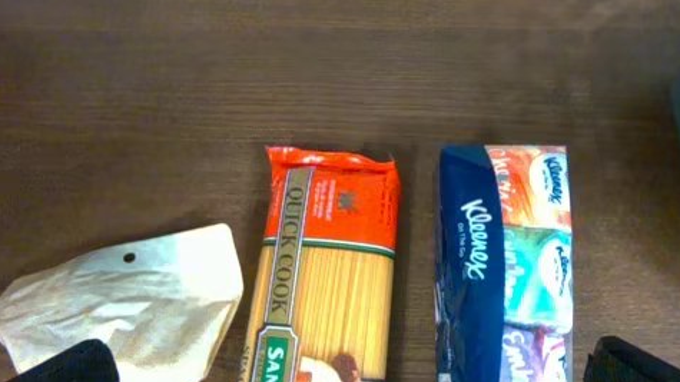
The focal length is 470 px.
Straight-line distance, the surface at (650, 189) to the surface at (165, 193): 13.5 inches.
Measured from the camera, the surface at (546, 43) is 14.2 inches away.
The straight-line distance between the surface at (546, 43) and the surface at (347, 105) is 6.5 inches.
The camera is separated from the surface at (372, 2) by 15.6 inches.
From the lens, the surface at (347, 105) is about 14.2 inches away.
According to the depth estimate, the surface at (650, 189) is 12.1 inches from the camera.
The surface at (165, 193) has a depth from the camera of 13.7 inches.
